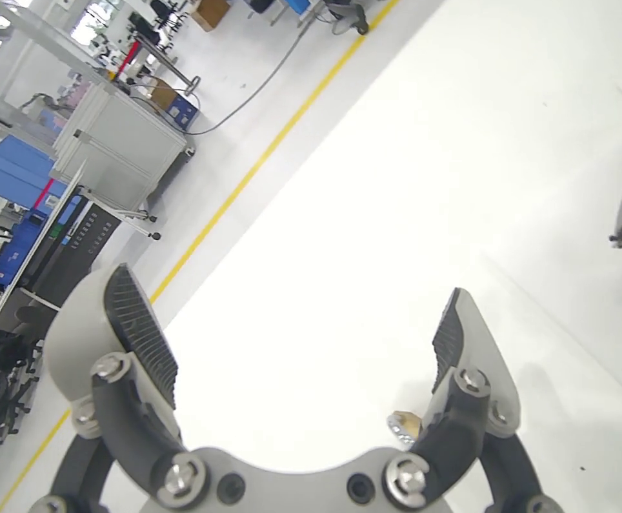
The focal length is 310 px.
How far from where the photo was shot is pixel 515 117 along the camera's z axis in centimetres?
30.0

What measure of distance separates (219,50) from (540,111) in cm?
474.2

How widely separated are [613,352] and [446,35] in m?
0.409

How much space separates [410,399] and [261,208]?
1.653m

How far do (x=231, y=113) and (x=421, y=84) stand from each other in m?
2.768

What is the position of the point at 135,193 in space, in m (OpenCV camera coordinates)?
(-1.682, -0.601, 2.902)

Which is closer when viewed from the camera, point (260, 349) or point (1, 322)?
point (260, 349)

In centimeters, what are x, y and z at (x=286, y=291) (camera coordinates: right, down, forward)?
(-3.0, 4.4, 38.2)

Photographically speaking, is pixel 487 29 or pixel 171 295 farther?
pixel 171 295

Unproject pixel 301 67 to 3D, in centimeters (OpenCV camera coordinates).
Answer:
(-6.8, -136.7, 227.7)

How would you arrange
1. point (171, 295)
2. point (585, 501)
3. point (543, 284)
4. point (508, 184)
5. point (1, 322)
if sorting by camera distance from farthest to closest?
point (1, 322)
point (171, 295)
point (508, 184)
point (543, 284)
point (585, 501)

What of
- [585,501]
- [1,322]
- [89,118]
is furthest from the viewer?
[1,322]

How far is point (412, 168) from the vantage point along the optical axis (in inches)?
13.71

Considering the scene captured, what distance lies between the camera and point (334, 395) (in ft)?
0.948

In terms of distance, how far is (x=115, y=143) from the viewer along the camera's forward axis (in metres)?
2.623

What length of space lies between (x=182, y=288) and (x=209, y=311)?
167.3 cm

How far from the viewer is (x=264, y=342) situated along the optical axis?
36.9cm

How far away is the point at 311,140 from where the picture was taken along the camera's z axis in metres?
1.800

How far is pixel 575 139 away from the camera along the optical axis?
25.8cm

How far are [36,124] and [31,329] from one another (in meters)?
2.018

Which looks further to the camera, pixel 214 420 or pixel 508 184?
pixel 214 420

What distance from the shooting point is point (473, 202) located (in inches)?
11.40

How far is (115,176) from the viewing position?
2743mm
